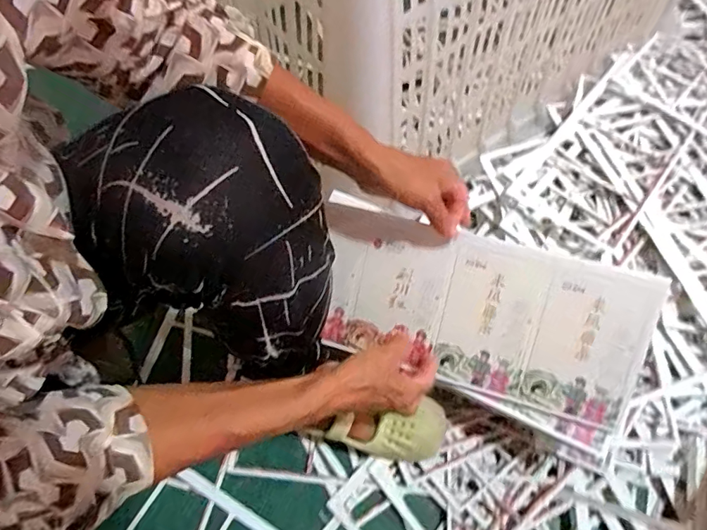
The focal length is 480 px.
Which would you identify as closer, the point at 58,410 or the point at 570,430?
the point at 58,410

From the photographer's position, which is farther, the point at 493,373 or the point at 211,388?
the point at 493,373

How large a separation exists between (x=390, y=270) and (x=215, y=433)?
24.8cm

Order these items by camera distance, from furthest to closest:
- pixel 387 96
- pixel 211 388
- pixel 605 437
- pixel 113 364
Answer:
pixel 387 96 > pixel 605 437 > pixel 113 364 > pixel 211 388

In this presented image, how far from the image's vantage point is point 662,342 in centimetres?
59.2

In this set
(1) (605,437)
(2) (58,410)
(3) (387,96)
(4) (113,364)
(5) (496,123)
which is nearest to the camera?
(2) (58,410)

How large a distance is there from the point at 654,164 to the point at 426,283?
437 mm

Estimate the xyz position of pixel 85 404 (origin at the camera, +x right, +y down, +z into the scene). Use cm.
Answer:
(-18.0, 9.4, 32.0)

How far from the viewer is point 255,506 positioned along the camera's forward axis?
0.576 meters

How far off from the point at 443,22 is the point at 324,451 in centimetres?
51.5

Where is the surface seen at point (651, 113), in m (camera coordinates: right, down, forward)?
(0.462, -0.236, 0.741)

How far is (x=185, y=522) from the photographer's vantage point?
0.597 meters

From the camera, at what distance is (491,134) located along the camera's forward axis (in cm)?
78.4

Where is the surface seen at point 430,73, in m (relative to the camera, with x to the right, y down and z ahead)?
(0.088, -0.219, 0.545)

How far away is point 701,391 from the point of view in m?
0.564

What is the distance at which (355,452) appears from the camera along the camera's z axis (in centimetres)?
60.3

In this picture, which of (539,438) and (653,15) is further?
(653,15)

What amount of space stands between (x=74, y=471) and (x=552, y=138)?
0.716 metres

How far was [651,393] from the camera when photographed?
1.885ft

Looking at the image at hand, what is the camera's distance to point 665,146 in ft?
2.343

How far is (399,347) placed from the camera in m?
0.440

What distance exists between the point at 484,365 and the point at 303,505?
283mm

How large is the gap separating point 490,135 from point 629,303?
0.423 m
